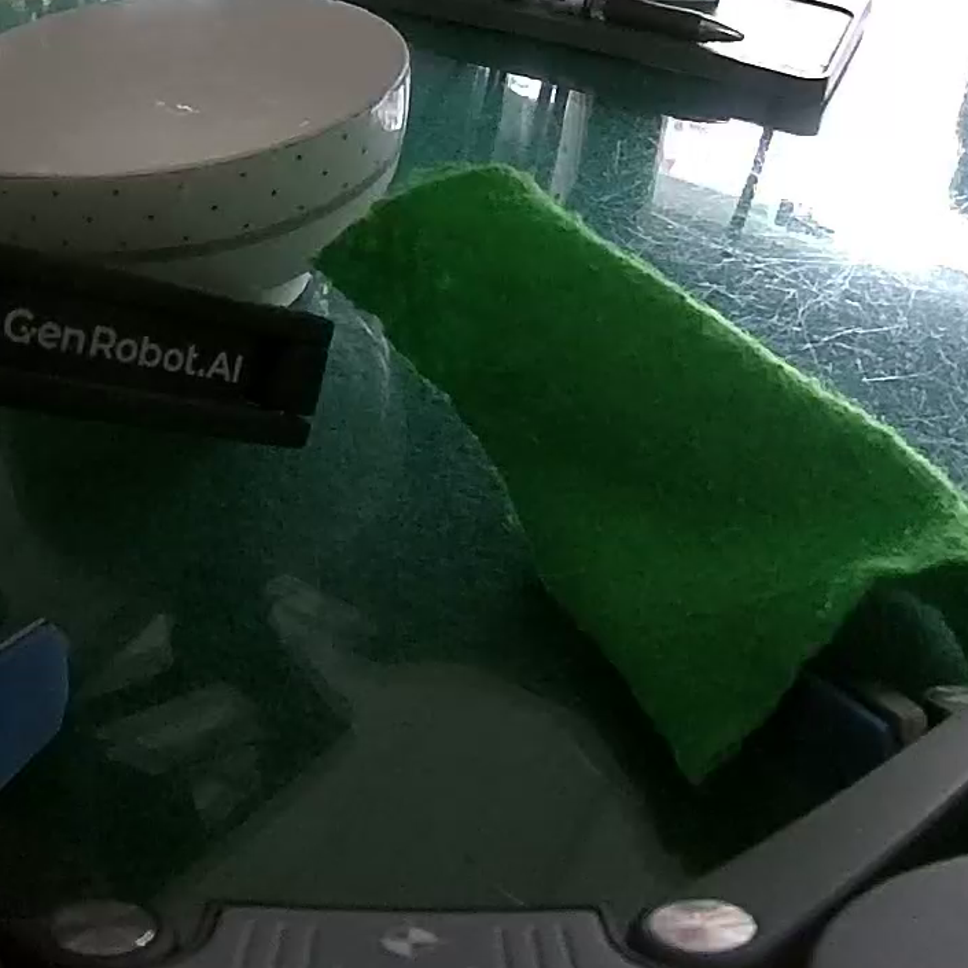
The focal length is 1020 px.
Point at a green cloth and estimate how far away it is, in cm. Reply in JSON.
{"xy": [705, 501], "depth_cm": 13.7}
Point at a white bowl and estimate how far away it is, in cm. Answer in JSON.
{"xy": [240, 166], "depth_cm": 17.9}
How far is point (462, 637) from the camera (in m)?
0.169
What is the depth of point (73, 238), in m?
0.176
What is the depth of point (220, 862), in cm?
13.6
